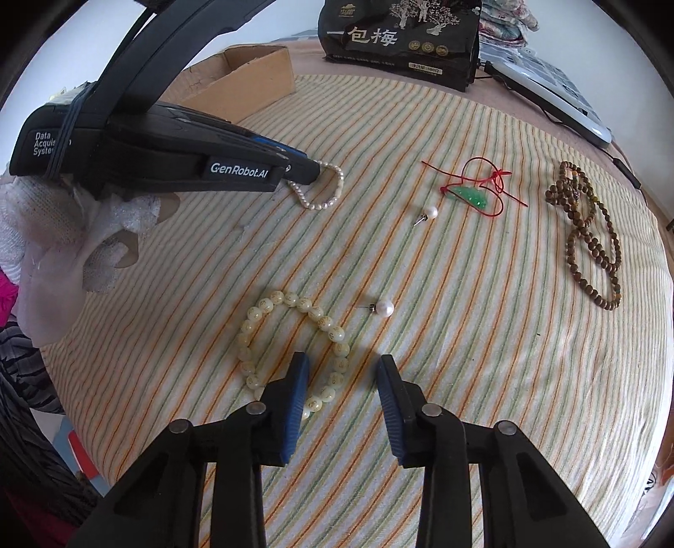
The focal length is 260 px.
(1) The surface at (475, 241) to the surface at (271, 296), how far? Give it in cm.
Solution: Roughly 12.2 cm.
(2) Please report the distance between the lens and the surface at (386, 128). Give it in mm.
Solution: I'd say 187 mm.
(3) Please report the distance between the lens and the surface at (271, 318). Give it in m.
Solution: 0.131 m from the camera.
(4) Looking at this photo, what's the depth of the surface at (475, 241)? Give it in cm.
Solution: The surface at (475, 241) sits about 13.9 cm away.
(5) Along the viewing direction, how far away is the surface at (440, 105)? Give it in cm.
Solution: Roughly 20.3 cm.
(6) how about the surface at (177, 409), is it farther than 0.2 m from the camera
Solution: No
